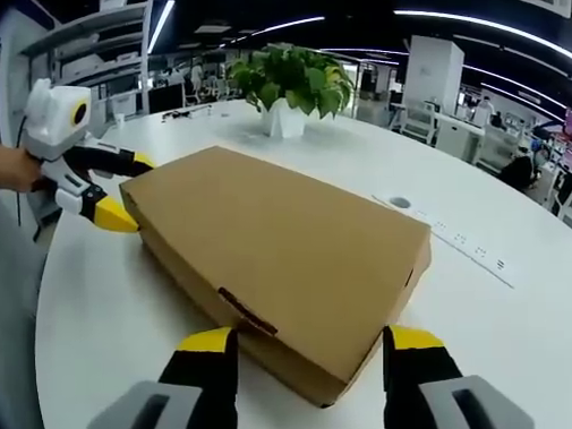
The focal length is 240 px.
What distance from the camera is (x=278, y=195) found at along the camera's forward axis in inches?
7.95

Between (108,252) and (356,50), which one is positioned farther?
(356,50)

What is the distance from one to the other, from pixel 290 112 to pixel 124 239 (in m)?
0.56

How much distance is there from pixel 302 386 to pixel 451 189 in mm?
550

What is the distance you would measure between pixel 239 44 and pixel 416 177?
717.8cm

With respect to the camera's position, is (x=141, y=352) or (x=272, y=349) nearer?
(x=272, y=349)

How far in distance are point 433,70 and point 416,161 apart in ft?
16.72

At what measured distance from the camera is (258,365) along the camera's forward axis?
16.5 centimetres

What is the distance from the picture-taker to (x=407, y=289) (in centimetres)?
12.8

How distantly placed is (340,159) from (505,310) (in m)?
0.48

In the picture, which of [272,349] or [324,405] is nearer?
[272,349]

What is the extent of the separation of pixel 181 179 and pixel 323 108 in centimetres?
53.8

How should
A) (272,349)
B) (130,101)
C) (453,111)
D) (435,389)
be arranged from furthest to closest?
(453,111) > (130,101) > (272,349) > (435,389)

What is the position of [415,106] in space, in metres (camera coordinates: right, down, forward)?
(1.688, -1.479, 2.631)

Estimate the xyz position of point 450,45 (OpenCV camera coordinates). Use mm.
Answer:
(3310, -3673, 3172)

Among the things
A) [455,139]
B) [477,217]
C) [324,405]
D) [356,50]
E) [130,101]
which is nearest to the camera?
[324,405]

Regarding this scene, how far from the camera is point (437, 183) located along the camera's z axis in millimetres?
489

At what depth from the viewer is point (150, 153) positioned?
0.62m

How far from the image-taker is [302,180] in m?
0.22

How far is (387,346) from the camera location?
0.08 meters

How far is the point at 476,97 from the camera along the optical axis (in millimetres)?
3973

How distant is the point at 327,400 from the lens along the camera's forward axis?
0.340ft

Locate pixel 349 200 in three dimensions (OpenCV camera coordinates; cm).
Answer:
(5.2, -1.2, 19.3)
